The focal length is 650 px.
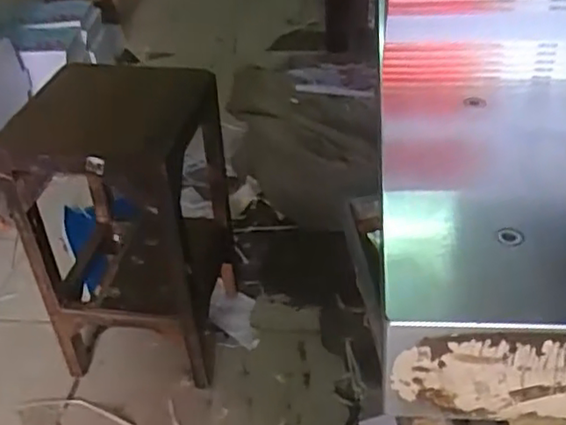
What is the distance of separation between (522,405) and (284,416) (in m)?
0.917

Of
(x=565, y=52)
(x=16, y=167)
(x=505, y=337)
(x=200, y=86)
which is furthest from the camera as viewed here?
(x=200, y=86)

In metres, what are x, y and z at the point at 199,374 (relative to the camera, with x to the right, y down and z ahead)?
(-0.171, 0.332, 1.341)

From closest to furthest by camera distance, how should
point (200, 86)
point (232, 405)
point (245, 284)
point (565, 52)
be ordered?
point (565, 52), point (200, 86), point (232, 405), point (245, 284)

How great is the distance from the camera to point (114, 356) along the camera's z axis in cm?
139.2

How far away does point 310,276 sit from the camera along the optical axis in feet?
4.920

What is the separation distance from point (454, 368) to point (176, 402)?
1.009 m

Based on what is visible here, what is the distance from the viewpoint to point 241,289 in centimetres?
149.5

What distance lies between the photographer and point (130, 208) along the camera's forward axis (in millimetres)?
1342

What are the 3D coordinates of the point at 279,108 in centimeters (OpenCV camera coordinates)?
(-0.8, -23.5, 147.6)

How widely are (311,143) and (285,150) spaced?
7.0 centimetres

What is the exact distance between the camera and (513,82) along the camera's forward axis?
1.862 feet

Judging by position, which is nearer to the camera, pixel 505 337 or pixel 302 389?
pixel 505 337

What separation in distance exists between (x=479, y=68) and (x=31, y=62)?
5.471 feet

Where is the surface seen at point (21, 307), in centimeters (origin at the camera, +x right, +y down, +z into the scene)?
(-60.6, 22.1, 152.0)

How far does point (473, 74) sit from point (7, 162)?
29.68 inches

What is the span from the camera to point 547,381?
391 mm

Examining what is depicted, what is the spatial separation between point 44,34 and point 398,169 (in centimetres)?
171.6

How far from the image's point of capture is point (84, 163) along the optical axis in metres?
1.001

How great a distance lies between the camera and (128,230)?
1.380m

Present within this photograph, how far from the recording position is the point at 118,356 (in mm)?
1395

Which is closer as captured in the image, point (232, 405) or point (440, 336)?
point (440, 336)

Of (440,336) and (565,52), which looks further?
(565,52)
